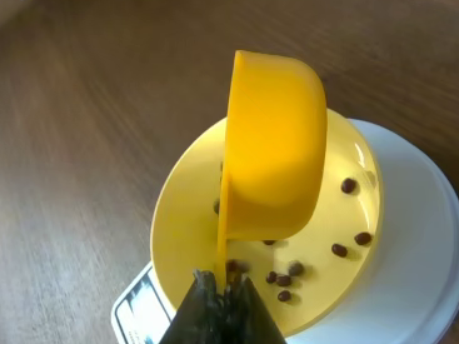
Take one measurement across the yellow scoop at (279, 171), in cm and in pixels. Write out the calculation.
True size ~ 3.0 cm
Edge pixels: (222, 166), (322, 175)
Apparent size = sqrt((322 - 222)**2 + (175 - 166)**2) = 100 px
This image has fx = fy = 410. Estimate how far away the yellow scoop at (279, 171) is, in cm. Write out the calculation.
Distance from the camera = focal length * true size / apparent size = 410 * 3.0 / 100 = 12.3 cm
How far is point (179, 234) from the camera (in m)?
0.224
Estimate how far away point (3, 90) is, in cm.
64.4
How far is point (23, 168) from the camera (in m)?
0.487
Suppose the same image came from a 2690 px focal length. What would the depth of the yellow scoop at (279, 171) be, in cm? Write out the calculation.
Distance from the camera = focal length * true size / apparent size = 2690 * 3.0 / 100 = 80.7 cm
